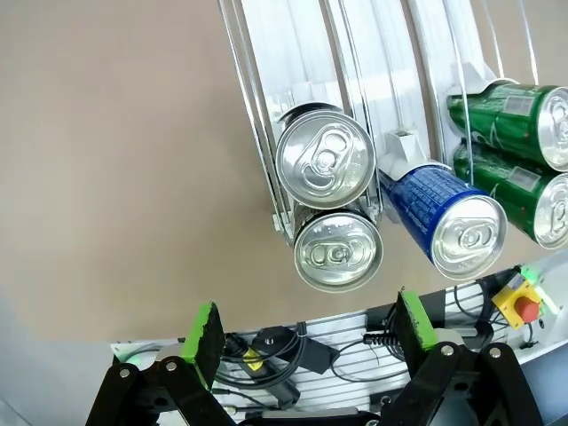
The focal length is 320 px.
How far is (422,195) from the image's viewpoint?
0.183 m

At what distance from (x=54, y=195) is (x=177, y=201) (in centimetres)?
16.2

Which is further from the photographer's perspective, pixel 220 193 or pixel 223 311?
pixel 223 311

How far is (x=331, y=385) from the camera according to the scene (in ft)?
1.925

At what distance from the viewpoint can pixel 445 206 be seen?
0.512 ft

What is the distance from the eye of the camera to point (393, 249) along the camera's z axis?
319mm

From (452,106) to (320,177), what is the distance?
0.558 feet

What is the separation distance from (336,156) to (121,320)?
1.162 ft

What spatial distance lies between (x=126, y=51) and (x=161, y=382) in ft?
0.945

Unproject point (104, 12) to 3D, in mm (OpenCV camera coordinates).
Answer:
(-177, -202, 237)

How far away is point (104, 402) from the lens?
0.263ft

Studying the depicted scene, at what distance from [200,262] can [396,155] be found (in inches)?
8.66

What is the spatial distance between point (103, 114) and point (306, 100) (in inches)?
7.85

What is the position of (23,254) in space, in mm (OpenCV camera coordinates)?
(-358, 52, 338)

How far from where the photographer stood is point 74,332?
0.382 meters

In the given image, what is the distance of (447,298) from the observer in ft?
1.672

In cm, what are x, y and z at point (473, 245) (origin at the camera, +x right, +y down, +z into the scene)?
(10.7, 1.6, 15.8)

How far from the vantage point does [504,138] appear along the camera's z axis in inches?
6.96

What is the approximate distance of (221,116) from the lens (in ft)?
0.905

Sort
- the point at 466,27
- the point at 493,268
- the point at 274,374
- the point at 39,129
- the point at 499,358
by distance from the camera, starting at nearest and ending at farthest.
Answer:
the point at 499,358 → the point at 466,27 → the point at 39,129 → the point at 493,268 → the point at 274,374

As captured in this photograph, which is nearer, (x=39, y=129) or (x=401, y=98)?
(x=401, y=98)

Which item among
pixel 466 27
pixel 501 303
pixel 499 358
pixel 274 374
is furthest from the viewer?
pixel 274 374

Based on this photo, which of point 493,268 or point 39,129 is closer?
point 39,129
